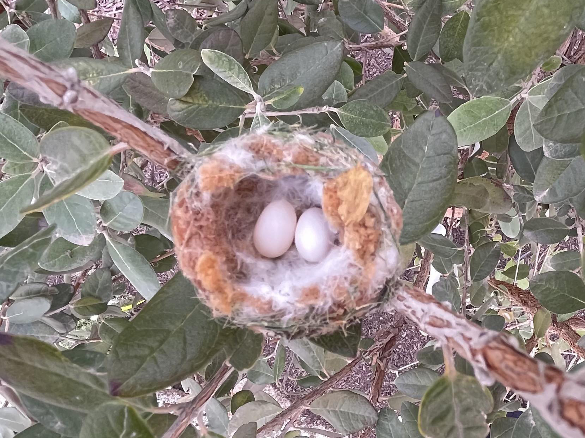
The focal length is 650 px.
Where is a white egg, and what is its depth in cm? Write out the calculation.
Pixel: (275, 229)
Endpoints: (266, 256), (285, 199)
Apparent span = sqrt((285 - 266)^2 + (256 - 199)^2) = 60 px
Real span: about 1.5 cm
Depth = focal length * real span / apparent span = 650 * 1.5 / 60 = 16.2 cm
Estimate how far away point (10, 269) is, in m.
0.128
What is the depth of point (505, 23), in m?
0.110
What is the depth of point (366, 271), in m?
0.126
